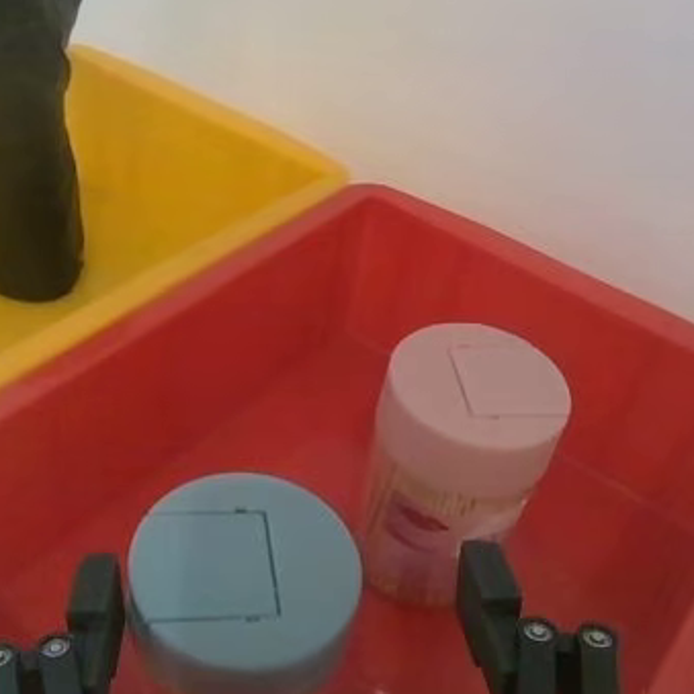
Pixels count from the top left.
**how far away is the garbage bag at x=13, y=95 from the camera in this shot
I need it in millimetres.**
~295 millimetres

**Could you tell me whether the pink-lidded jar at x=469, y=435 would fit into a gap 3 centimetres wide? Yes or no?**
no

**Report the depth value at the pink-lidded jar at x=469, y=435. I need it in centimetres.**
~21.2 centimetres

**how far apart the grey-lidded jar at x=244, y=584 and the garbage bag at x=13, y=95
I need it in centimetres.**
~21.7 centimetres

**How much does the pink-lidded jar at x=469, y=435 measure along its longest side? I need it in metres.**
~0.091 metres

